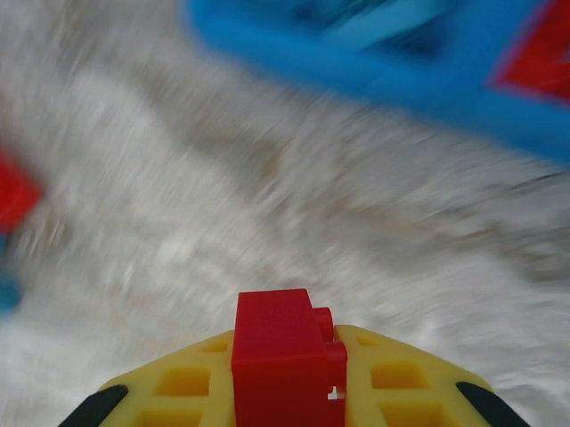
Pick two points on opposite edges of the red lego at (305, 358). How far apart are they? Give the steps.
Real size: about 2.3 cm
Edge pixels: (232, 358), (346, 358)
Size in pixels = 346 - 232 = 114 px
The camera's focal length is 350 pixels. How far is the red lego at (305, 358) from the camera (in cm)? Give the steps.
Distance = focal length * real size / size in pixels = 350 * 2.3 / 114 = 7.1 cm
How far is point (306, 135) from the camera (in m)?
0.238
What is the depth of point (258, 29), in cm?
18.9
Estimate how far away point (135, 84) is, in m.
0.250
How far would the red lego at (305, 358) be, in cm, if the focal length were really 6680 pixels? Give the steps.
Distance = focal length * real size / size in pixels = 6680 * 2.3 / 114 = 134.8 cm
